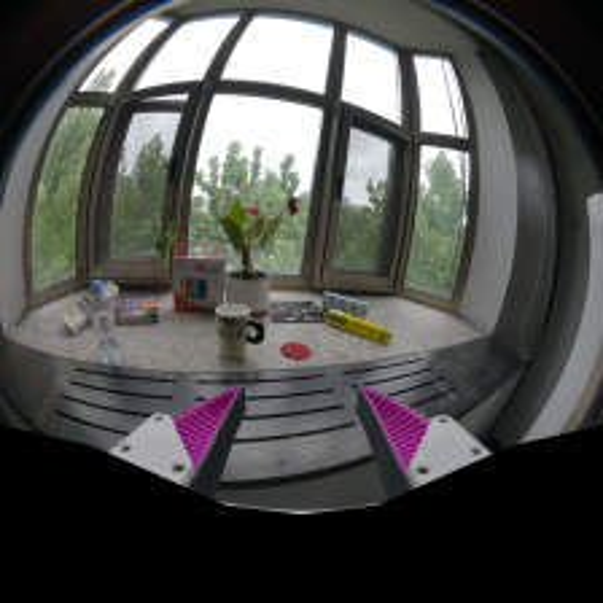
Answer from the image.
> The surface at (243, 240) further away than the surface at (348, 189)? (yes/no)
no
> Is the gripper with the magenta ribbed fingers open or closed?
The gripper is open.
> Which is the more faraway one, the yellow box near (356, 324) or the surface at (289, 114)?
the surface at (289, 114)
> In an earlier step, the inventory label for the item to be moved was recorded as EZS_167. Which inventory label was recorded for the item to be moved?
The recorded inventory label was EZS_167.
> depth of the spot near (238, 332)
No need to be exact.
about 0.57 metres
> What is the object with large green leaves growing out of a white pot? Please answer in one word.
Plant
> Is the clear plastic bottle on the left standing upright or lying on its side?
The clear plastic bottle is standing upright.
